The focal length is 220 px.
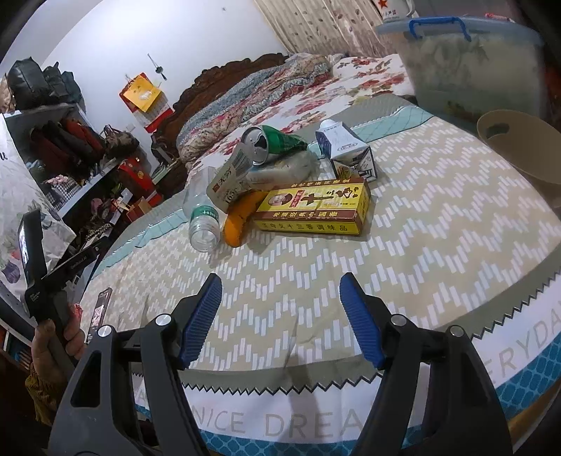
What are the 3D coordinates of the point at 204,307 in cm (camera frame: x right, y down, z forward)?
(-3.4, 3.7, 8.8)

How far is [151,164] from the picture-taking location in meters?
2.05

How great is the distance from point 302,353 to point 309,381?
0.02 meters

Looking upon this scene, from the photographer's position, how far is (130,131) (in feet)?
5.88

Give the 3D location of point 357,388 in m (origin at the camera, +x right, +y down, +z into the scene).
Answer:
(0.049, 0.105, 0.104)

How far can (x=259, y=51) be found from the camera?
1.77m

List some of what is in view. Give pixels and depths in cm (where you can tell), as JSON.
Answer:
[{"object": "green can", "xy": [272, 144], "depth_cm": 27.3}, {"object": "small carton", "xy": [345, 154], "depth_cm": 21.4}, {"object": "clear bottle", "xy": [203, 225]}, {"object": "yellow box", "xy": [314, 210], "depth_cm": 20.7}]

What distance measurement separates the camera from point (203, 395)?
5.58 inches

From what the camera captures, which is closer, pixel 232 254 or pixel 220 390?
pixel 220 390

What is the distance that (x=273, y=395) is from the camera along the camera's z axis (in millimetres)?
124

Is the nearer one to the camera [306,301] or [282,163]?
[306,301]

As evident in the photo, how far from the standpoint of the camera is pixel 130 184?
1717 millimetres

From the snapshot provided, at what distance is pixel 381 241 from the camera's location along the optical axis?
0.18 meters

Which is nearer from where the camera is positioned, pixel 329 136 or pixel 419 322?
pixel 419 322

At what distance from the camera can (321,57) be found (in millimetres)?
1193

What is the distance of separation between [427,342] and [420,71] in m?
0.59

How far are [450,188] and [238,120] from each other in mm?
1434

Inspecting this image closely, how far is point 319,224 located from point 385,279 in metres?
0.08
